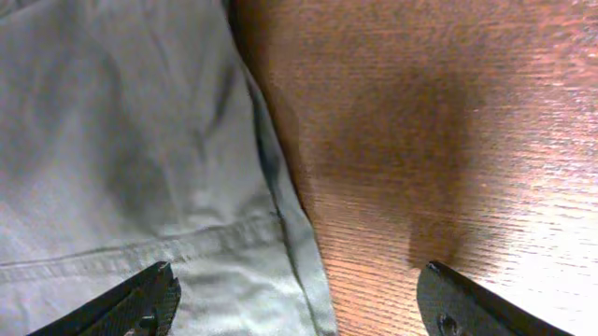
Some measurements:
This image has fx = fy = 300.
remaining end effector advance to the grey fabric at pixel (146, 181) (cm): 6
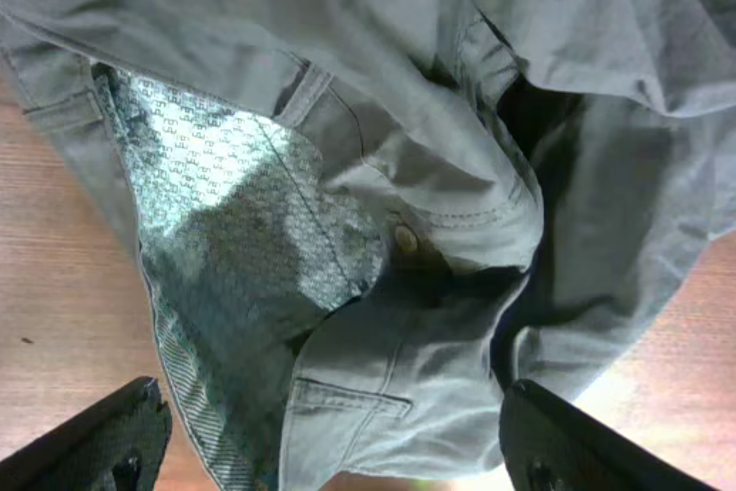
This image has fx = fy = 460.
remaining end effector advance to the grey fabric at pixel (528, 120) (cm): 14
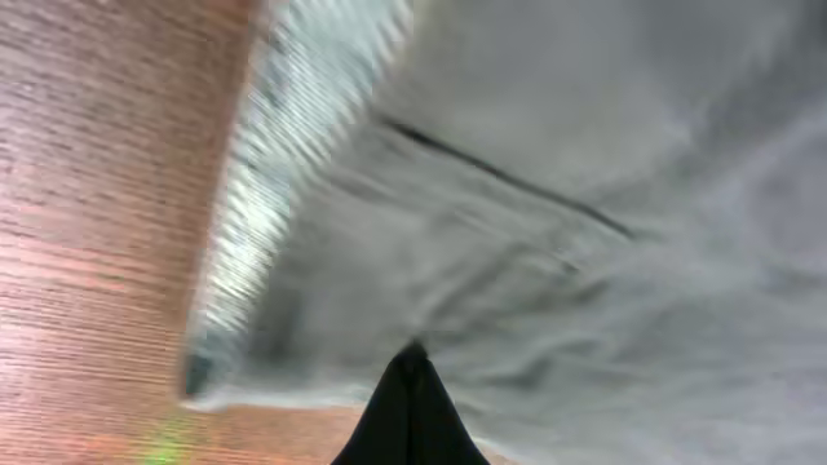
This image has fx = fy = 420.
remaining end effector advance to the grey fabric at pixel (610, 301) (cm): 3
